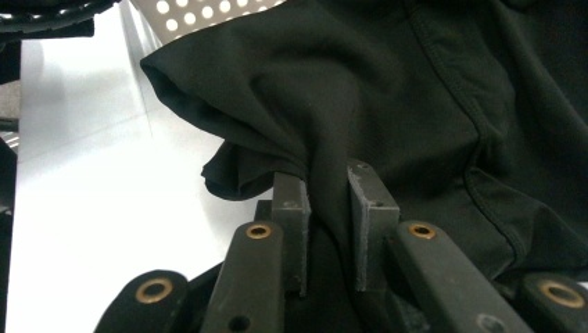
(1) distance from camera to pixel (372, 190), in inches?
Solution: 3.3 inches
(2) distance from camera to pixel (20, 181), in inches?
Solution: 9.0 inches
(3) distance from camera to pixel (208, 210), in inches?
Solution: 7.9 inches
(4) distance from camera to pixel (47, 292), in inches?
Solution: 7.3 inches
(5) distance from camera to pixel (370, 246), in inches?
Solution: 3.0 inches
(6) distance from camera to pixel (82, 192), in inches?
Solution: 8.6 inches
